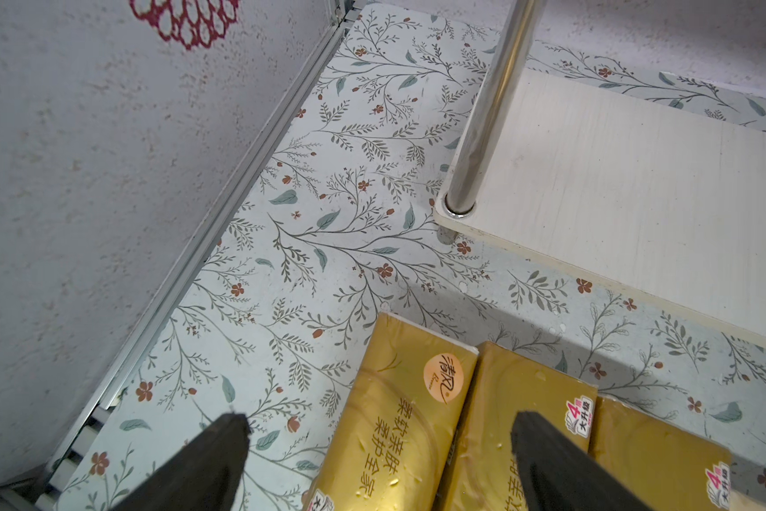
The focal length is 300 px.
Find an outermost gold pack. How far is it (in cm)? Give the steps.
Position in the image: (374, 486)
Edges: (339, 418), (445, 461)
Apparent size = √((445 − 339)² + (461 − 418)²) = 114 px
Real size ≈ 7.7 cm
Distance = focal length × real size ÷ apparent size = 300 × 7.7 ÷ 114 = 20.3 cm
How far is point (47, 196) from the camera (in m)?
0.241
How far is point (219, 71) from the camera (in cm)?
35.3
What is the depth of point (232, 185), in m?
0.409
